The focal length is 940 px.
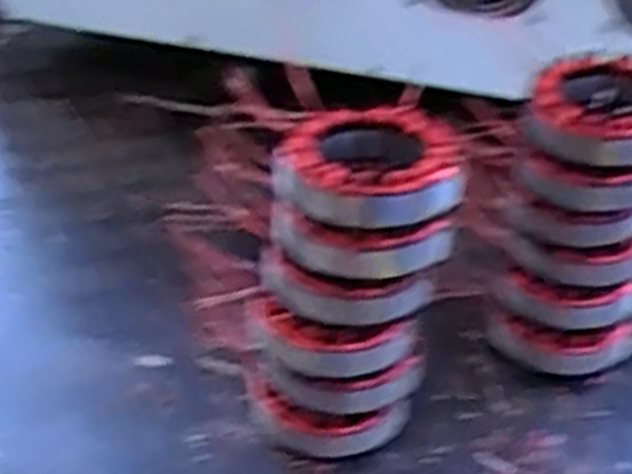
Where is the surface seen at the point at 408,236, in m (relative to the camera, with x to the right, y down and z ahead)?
(0.044, 0.000, 0.447)

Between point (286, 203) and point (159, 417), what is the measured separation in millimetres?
175

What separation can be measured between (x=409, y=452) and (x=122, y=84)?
55.7 cm

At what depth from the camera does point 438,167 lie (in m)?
0.437

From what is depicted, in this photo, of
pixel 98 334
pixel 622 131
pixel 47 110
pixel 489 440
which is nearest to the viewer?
pixel 622 131

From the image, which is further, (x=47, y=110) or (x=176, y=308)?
(x=47, y=110)

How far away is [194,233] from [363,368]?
12.9 centimetres

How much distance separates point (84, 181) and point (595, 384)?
45.3 centimetres

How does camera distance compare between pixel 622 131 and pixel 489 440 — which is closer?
pixel 622 131

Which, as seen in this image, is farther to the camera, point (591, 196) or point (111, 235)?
point (111, 235)

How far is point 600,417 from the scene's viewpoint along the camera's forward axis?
1.851 ft

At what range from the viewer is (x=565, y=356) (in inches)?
22.53

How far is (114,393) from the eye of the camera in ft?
1.920

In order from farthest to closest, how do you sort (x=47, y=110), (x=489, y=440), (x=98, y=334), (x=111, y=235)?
(x=47, y=110) > (x=111, y=235) > (x=98, y=334) > (x=489, y=440)

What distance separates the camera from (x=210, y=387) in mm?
589

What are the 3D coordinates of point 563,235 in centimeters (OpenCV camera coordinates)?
(14.5, -0.1, 54.2)

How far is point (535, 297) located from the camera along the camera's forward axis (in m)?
0.574

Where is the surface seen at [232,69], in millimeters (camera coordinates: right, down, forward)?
(-80, -162, 922)

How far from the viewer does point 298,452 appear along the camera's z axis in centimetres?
53.5

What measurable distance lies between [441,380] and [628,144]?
7.61 inches

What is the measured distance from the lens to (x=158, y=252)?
0.709 meters

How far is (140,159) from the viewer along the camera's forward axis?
0.808 meters

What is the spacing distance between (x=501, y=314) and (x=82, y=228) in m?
0.336
